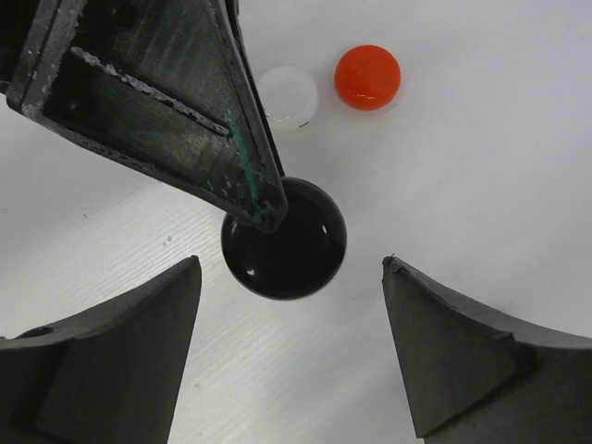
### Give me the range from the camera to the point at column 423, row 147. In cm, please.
27.0 centimeters.

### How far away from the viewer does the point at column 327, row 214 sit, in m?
0.132 meters.

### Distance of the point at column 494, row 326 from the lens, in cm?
7.7 centimeters.

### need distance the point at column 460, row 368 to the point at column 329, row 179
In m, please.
0.199 meters.

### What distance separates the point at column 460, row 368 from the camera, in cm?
8.0 centimeters.

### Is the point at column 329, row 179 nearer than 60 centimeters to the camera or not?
Yes.

